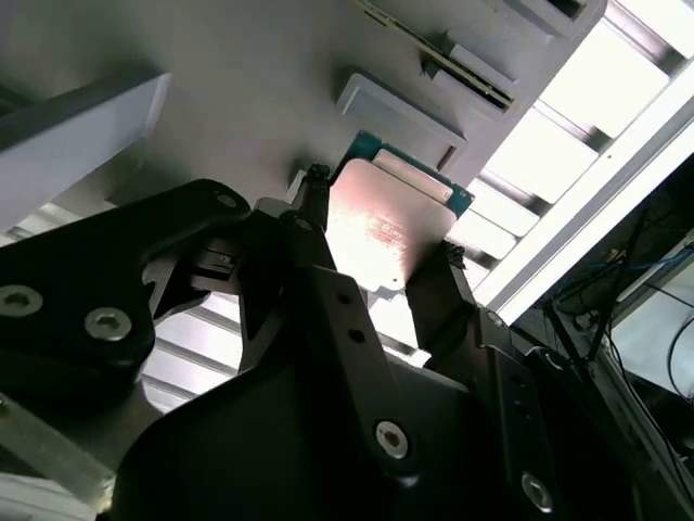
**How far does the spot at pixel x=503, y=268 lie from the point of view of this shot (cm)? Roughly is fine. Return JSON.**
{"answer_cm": 24}

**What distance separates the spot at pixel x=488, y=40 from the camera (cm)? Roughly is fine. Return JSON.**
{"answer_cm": 17}

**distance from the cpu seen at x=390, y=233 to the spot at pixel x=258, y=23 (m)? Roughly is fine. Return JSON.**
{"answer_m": 0.10}

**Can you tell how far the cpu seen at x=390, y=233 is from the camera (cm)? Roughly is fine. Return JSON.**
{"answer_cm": 15}

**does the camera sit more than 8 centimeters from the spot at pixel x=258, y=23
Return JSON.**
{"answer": true}

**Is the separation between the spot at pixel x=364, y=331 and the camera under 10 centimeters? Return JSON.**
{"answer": true}

